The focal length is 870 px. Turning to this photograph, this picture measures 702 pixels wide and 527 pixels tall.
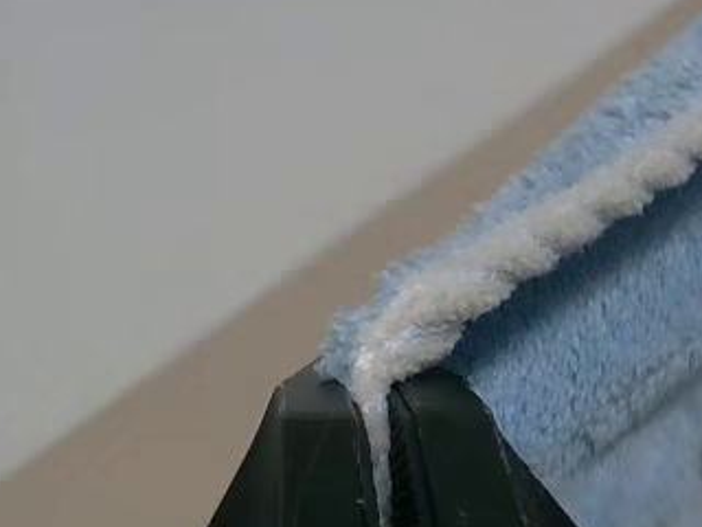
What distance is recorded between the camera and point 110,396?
2.070ft

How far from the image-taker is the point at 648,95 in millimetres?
105

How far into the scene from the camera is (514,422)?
0.102m

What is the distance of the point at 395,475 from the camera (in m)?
0.079

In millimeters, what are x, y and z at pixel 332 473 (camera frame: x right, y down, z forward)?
(-2, 18, 72)

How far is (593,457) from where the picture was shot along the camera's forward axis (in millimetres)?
108

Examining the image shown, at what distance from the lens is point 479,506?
70 millimetres

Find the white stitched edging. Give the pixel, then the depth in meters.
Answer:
[630,174], 0.098 meters

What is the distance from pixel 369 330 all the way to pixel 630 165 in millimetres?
35

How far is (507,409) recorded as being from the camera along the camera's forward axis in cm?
10.2

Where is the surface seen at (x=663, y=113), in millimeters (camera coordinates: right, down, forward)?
(36, -17, 103)

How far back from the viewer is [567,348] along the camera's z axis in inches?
4.13
